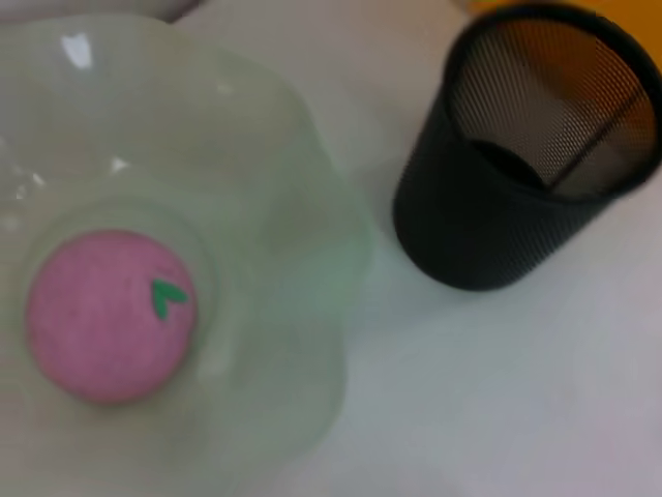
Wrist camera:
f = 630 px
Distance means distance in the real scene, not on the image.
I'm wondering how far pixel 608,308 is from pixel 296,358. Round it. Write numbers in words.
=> Sixteen centimetres
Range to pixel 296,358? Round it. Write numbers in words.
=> Twenty-six centimetres
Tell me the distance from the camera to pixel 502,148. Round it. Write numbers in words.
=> Thirty-two centimetres
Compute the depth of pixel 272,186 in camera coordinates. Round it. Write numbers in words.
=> Twenty-nine centimetres
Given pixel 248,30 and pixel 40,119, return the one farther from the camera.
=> Pixel 248,30
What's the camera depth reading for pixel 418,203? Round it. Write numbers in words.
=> Twenty-eight centimetres
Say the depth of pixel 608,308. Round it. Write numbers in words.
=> Thirty-one centimetres
